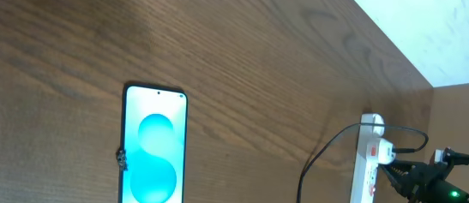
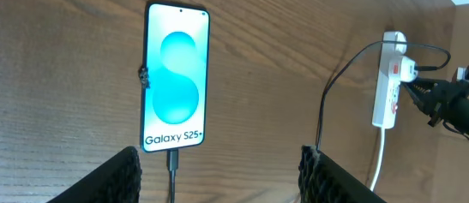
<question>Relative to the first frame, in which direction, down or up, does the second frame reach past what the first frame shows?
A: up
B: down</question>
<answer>B</answer>
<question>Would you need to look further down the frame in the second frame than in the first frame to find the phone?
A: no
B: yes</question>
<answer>A</answer>
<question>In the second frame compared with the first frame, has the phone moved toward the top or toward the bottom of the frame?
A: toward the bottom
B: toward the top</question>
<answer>B</answer>
